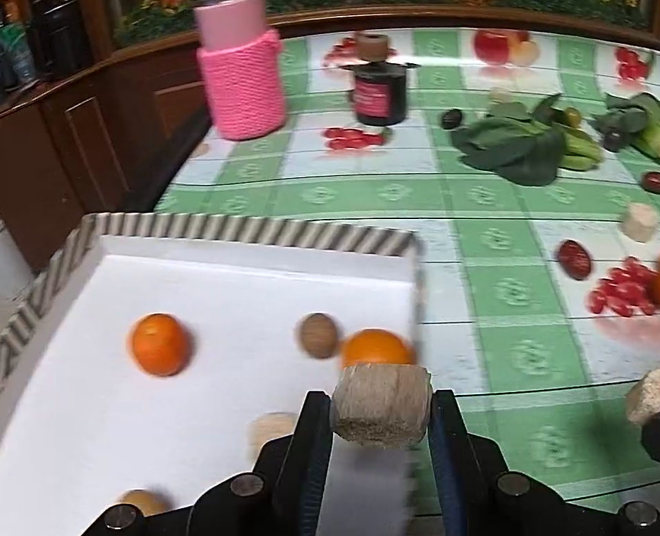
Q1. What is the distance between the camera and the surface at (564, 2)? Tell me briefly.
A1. It's roughly 0.993 metres from the lens.

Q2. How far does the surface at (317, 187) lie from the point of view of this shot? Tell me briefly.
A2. It's roughly 0.339 metres from the lens.

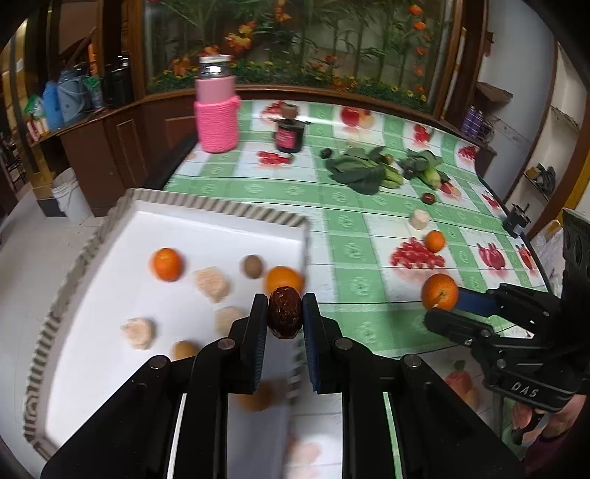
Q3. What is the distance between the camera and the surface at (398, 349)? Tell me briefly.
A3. It's roughly 0.180 metres from the lens.

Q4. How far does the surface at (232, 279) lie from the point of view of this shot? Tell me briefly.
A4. It's roughly 0.213 metres from the lens.

